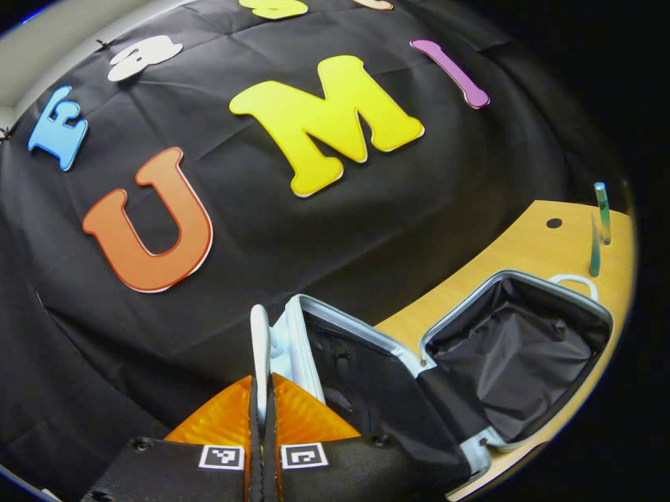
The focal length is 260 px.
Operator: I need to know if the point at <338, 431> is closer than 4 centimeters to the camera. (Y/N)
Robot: N
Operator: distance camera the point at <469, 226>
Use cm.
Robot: I'd say 56.3 centimeters.
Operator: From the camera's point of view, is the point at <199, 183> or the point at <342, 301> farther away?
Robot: Farther: the point at <342, 301>
